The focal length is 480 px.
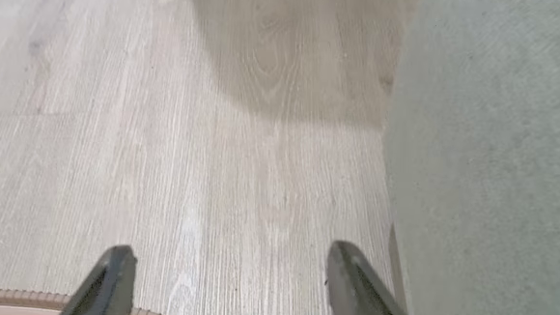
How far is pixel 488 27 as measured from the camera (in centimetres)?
28.4

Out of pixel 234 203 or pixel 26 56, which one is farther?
pixel 26 56

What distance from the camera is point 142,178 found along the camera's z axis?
56.2cm

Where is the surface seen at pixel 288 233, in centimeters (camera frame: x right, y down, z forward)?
(0.8, 8.1, 51.0)

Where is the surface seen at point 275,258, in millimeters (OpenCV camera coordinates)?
(-5, 105, 492)

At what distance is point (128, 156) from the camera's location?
0.585 metres

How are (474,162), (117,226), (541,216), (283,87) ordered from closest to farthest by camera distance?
(541,216)
(474,162)
(117,226)
(283,87)

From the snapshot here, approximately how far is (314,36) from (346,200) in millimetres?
292

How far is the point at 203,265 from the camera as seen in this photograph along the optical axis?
1.600 feet

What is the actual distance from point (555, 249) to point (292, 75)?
19.28 inches

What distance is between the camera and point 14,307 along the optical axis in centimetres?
31.6

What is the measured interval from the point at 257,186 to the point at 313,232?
87mm

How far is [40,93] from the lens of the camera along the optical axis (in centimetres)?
66.4

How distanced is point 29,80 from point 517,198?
67.7 centimetres

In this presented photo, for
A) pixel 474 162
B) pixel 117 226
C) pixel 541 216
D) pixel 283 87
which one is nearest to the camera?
pixel 541 216

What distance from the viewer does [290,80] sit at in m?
0.658

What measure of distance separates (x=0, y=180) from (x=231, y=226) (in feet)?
1.016

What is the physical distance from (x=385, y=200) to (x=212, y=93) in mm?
275

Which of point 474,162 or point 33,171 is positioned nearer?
point 474,162

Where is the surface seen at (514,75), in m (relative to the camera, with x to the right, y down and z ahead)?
(0.117, -0.041, 0.255)

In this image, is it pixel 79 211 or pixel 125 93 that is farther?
pixel 125 93

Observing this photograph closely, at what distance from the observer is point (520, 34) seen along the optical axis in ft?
0.854

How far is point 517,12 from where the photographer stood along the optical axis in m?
0.269
